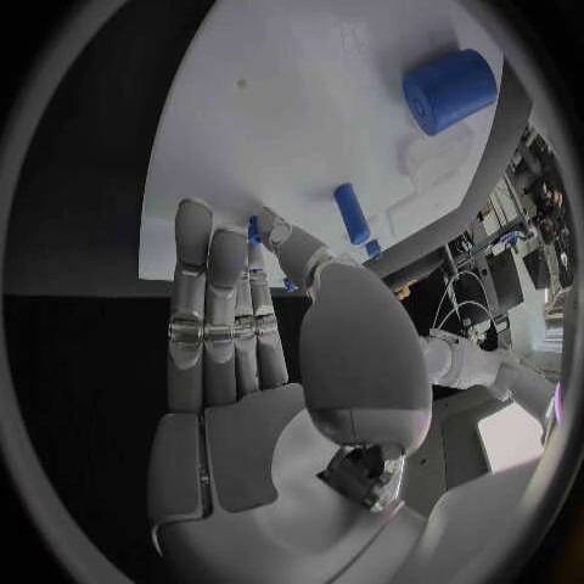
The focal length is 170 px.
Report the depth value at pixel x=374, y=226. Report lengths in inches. 8.2
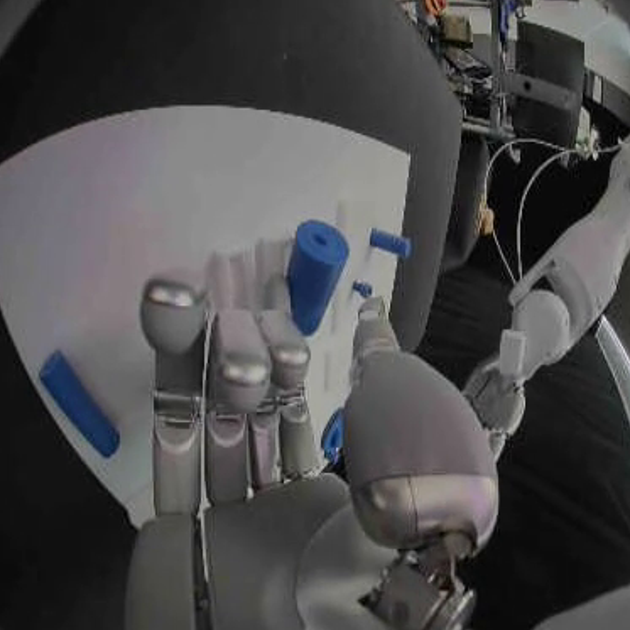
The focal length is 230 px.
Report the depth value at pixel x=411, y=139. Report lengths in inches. 10.4
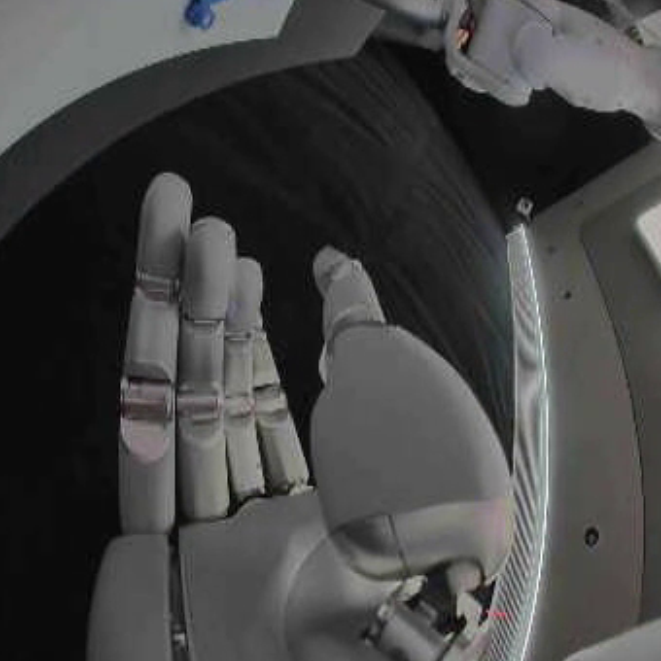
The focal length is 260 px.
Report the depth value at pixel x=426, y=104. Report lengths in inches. 82.7
